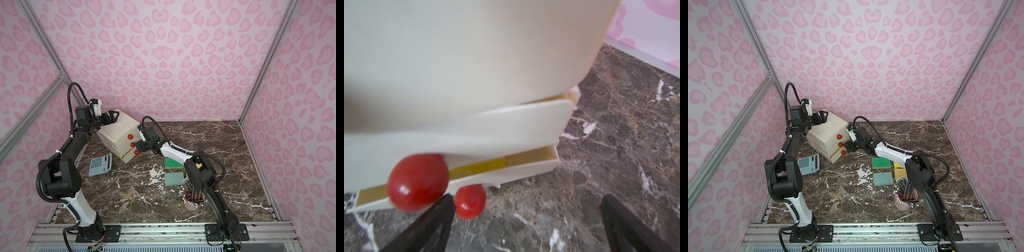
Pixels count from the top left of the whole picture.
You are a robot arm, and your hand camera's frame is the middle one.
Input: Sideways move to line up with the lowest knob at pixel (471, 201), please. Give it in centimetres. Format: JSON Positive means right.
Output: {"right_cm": -5.1}
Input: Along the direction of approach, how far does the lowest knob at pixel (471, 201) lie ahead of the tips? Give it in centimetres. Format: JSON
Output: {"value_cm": 3.0}
